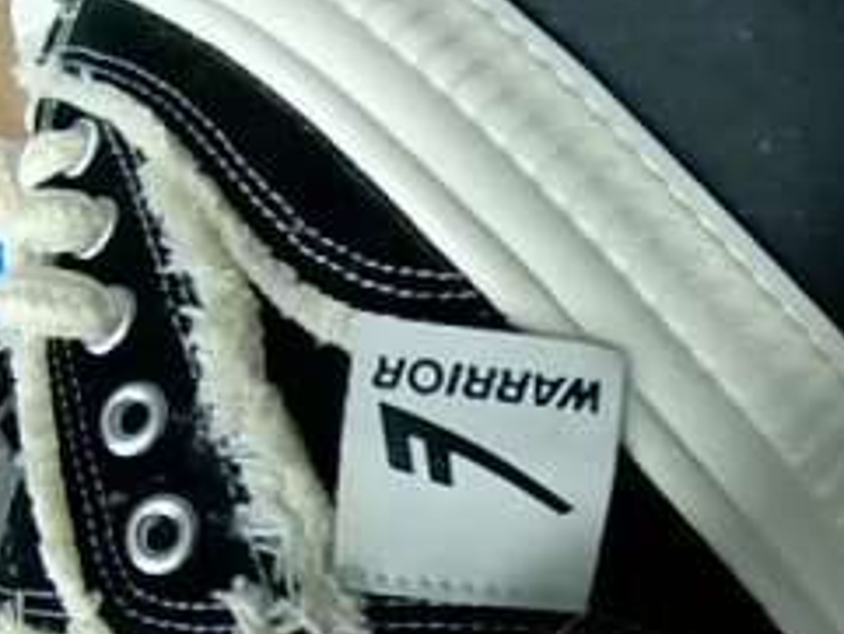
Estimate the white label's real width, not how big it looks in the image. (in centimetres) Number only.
3.5
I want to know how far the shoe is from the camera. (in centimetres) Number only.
9.7
